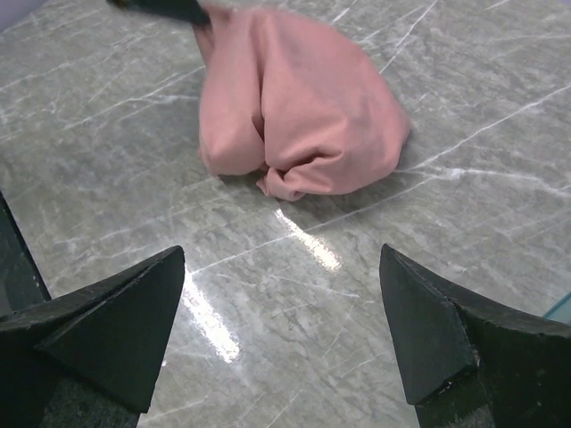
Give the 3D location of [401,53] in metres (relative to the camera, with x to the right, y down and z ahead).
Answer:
(0.139, -0.204, 0.447)

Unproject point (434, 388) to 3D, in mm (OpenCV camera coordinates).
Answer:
(37, 46, 90)

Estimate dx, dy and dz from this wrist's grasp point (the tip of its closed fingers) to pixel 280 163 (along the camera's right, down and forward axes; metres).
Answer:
(-0.006, -0.065, 0.185)

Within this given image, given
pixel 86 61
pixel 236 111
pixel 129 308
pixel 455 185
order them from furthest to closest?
1. pixel 86 61
2. pixel 455 185
3. pixel 236 111
4. pixel 129 308

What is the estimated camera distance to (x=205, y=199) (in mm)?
417

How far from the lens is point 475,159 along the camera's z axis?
37.5 centimetres

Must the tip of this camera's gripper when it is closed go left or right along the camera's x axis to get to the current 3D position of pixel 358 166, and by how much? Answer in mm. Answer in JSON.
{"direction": "right", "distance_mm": 65}

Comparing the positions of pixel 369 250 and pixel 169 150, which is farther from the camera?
pixel 169 150

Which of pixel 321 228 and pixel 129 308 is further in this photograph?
pixel 321 228

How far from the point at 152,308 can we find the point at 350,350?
253 mm

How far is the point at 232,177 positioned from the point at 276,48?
0.155 metres

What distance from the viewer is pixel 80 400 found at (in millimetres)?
78

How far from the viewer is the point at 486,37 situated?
432 millimetres

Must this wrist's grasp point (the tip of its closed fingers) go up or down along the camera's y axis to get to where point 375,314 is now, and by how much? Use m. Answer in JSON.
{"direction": "down", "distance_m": 0.079}

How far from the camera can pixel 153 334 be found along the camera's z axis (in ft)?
0.382

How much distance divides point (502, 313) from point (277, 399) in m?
0.291

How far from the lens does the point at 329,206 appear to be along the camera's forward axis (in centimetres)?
38.5

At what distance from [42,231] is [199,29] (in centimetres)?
31.9

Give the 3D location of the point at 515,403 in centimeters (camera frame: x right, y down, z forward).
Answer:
(3.9, 3.4, 6.1)

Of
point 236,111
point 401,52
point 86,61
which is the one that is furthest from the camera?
point 86,61

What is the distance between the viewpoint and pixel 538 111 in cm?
38.3

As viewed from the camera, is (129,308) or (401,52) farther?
(401,52)

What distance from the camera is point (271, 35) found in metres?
0.337

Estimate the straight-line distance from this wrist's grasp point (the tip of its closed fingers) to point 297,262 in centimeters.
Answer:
22.1

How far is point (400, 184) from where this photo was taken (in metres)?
0.380

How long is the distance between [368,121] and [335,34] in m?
0.115

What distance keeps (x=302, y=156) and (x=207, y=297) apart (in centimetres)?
18.0
